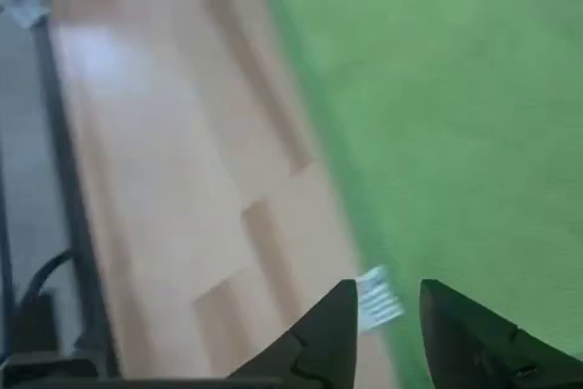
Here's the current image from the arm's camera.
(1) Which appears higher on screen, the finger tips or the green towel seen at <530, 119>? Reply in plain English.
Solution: The green towel seen at <530, 119> is higher in the image.
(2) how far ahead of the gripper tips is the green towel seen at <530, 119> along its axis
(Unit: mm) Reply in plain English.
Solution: Approximately 63 mm.
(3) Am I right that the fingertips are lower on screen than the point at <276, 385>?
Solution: No.
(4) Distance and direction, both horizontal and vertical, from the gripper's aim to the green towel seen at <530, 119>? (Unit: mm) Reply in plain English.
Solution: Jog 59 mm to the right and 39 mm up.
